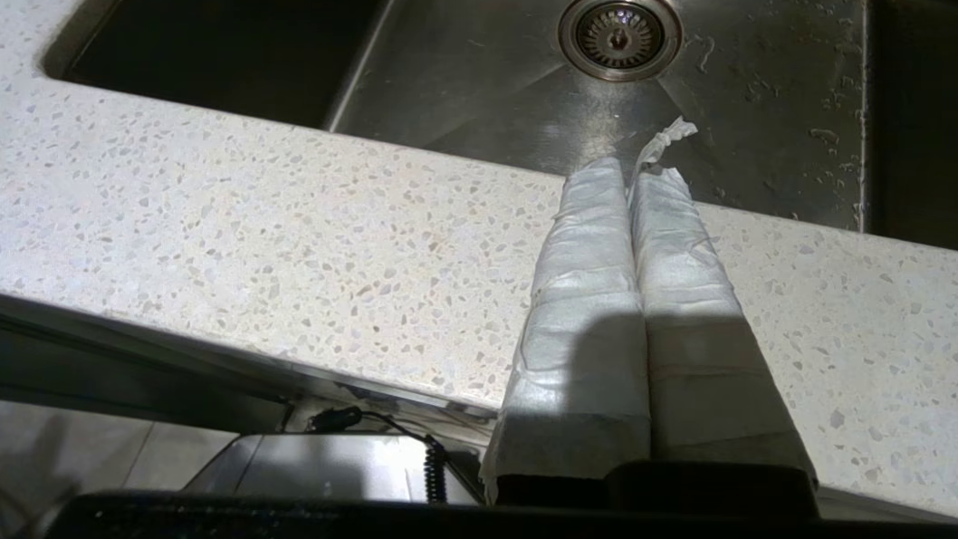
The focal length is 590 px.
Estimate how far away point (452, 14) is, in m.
0.576
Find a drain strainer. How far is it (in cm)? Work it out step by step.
Pixel: (619, 33)
Edge pixels: (559, 39), (678, 29)
Apparent size = sqrt((678 - 559)**2 + (39 - 29)**2) = 119 px
Actual size ~ 11.4 cm
Distance from the camera = focal length * actual size / apparent size = 590 * 11.4 / 119 = 56.5 cm
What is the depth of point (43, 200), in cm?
24.5
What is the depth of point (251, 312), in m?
0.222
